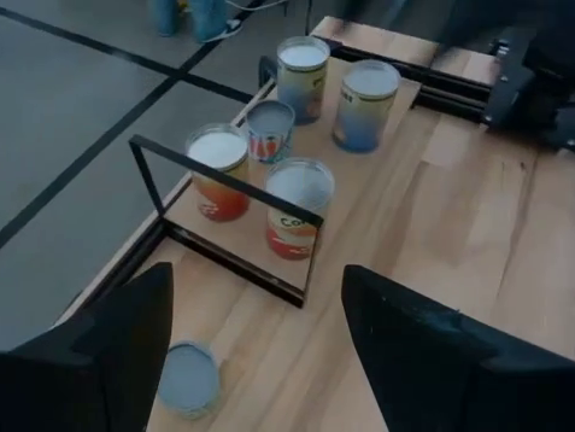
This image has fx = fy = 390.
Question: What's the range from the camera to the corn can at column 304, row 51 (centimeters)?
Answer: The corn can at column 304, row 51 sits about 51 centimeters away.

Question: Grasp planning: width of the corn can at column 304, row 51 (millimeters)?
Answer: It's about 64 millimeters across.

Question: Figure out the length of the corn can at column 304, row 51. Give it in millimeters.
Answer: Looks like 114 millimeters.

